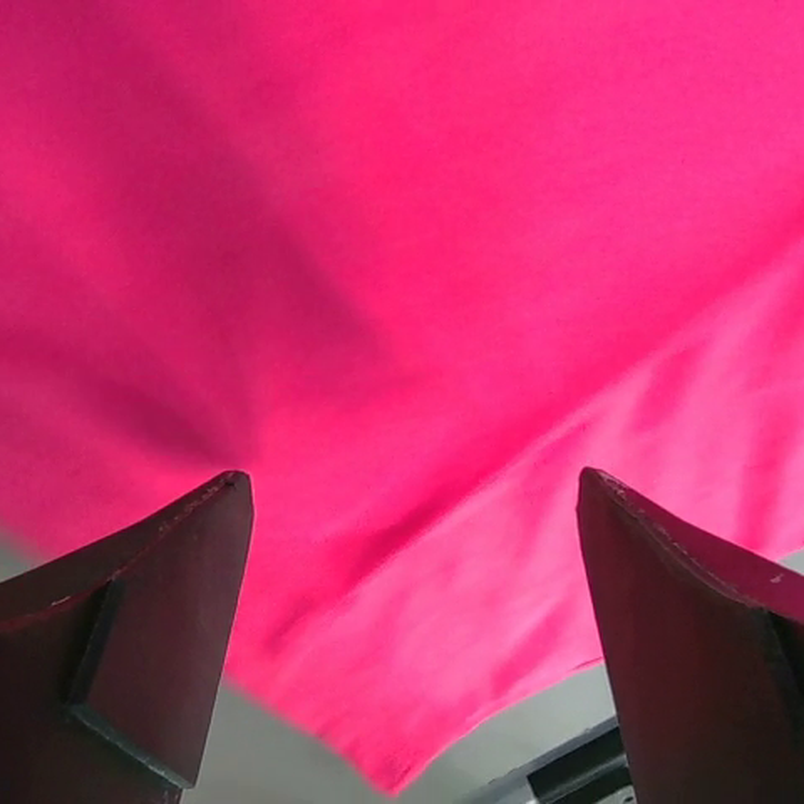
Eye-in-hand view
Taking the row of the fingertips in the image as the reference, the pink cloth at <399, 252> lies above it.
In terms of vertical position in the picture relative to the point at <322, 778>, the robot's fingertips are further up.
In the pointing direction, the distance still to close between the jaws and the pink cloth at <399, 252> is 4 cm.
